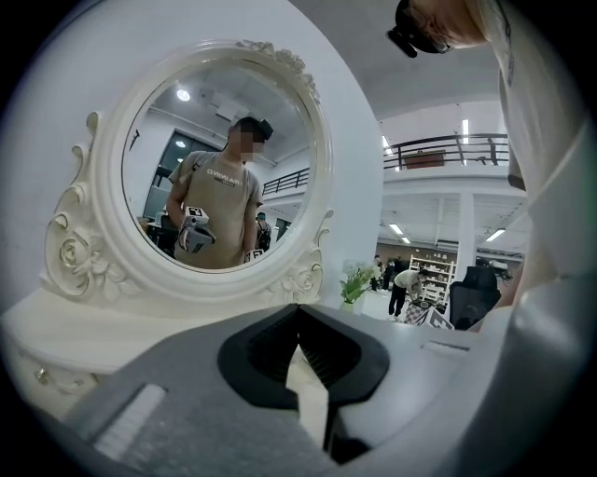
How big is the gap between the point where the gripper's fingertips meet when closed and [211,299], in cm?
21.9

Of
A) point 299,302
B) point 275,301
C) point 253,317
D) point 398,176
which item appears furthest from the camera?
point 398,176

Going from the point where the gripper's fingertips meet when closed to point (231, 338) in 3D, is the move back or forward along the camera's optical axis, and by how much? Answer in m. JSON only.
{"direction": "back", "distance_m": 0.056}

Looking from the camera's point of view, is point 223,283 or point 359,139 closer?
point 223,283

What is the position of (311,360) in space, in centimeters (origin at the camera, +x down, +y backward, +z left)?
(9.4, -8.6, -1.0)

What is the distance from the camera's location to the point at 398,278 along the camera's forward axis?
2.943 metres

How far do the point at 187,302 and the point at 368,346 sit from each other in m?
0.288

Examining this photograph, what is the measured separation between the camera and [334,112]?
42.1 centimetres

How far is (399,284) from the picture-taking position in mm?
2879

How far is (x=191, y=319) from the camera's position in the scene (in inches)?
8.27

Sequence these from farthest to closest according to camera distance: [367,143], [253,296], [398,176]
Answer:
[398,176] > [367,143] > [253,296]

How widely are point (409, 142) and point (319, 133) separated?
3699mm

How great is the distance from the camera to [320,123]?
1.219ft

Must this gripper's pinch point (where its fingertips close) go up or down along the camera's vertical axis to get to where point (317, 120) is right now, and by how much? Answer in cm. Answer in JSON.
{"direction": "up", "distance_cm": 42.2}

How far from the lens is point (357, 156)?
565mm

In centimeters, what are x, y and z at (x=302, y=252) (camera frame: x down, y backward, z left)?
(4.2, -37.0, -1.3)

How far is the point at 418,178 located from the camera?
202.9 cm

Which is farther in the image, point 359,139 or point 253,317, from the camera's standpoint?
point 359,139

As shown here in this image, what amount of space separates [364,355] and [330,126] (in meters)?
0.571

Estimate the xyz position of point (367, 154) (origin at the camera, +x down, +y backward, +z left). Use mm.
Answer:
(-453, -663, -387)

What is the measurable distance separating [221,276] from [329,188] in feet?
1.234

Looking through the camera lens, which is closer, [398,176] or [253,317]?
[253,317]

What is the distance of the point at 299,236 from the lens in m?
0.367

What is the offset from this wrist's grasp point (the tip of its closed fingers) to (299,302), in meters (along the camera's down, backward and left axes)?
(0.147, -0.292, 0.001)

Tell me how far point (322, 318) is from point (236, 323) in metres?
0.052

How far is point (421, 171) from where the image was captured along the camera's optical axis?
1973mm

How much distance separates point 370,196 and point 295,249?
23.62 inches
